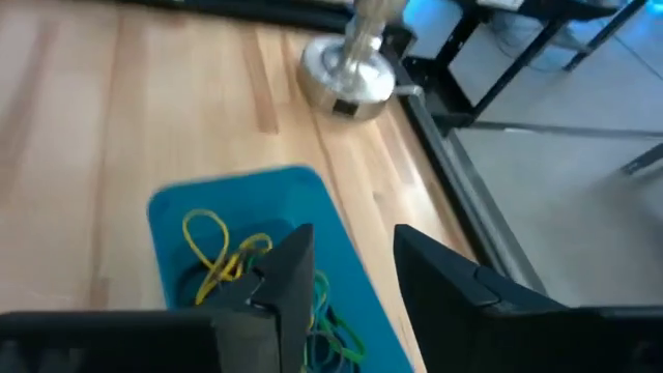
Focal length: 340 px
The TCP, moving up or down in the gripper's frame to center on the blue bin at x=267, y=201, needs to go 5.8 centimeters down.
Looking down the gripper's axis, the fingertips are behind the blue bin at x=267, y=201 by 16.6 centimeters.
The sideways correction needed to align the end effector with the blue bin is 6.3 centimeters to the left.
